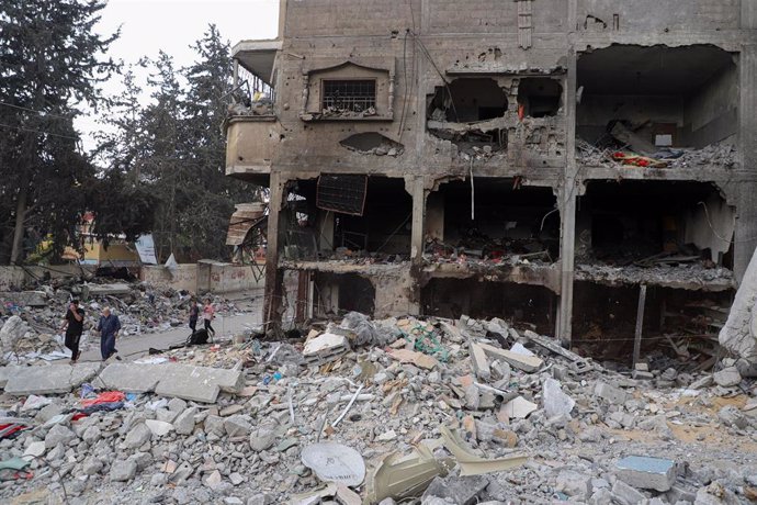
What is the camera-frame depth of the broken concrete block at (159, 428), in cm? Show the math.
Edge pixels: (145, 423), (173, 428)
Real size parallel to the image plane: about 38.8 cm
Apparent size = sqrt((173 - 145)^2 + (428 - 423)^2) = 28 px
Focal length: about 530 px
Distance = focal length * real size / apparent size = 530 * 38.8 / 28 = 734.4 cm
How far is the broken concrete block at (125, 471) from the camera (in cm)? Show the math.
Edge pixels: (110, 470), (137, 469)
Real size parallel to the image plane: about 32.6 cm
Apparent size = sqrt((137 - 110)^2 + (470 - 469)^2) = 27 px
Distance = focal length * real size / apparent size = 530 * 32.6 / 27 = 639.9 cm
